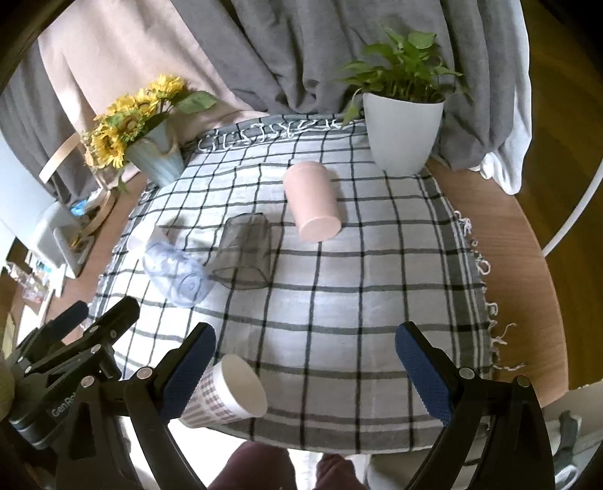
Rebuilding this photo as paper cutout layers, should the patterned paper cup near column 229, row 393 be placed in front of the pink cup near column 308, row 189? Yes.
If the patterned paper cup near column 229, row 393's image x-coordinate (increasing rightward) were mistakenly reported using the white potted plant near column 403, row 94's, would the value be too small or too large? Too large.
To bring the patterned paper cup near column 229, row 393 toward the white potted plant, should the gripper drag it leftward in the image? No.
To touch the patterned paper cup near column 229, row 393, would the camera have to travel farther than the pink cup near column 308, row 189 is from it? No.
